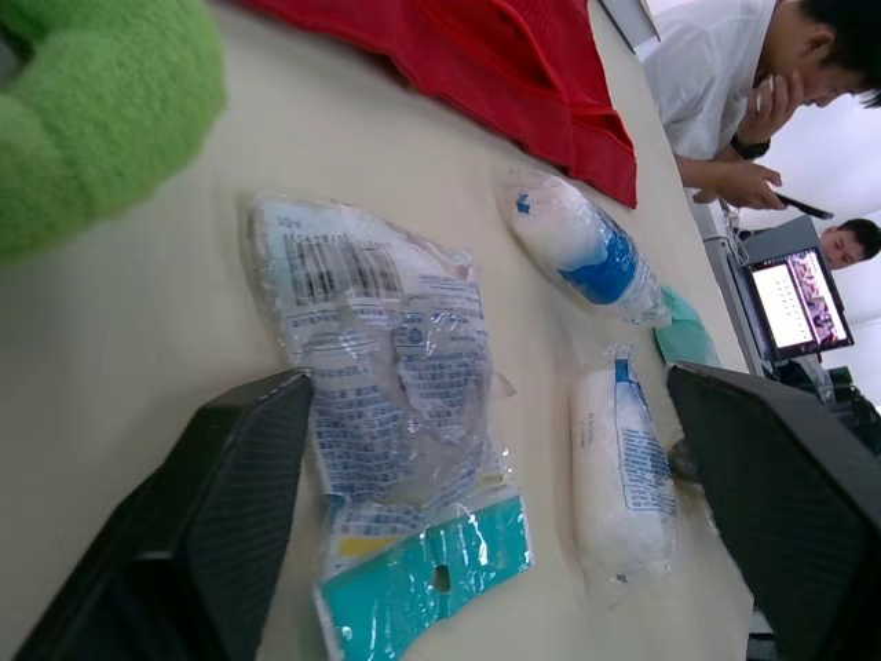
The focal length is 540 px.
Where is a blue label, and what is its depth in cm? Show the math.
Position in the image: (603, 281)
Edge pixels: (581, 292), (632, 244)
Span in pixels = √((632 - 581)² + (292 - 244)²) = 70 px
Physical span ≈ 2.9 cm
Distance from the camera = focal length × physical span / span in pixels = 540 × 2.9 / 70 = 22.4 cm
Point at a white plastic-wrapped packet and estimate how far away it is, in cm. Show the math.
Position in the image: (573, 240)
Edge pixels: (555, 281), (615, 222)
Span in pixels = √((615 - 555)² + (281 - 222)²) = 84 px
Physical span ≈ 3.4 cm
Distance from the camera = focal length × physical span / span in pixels = 540 × 3.4 / 84 = 21.9 cm
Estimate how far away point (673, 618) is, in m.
0.211
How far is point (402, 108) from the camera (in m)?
0.170
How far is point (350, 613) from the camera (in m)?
0.092
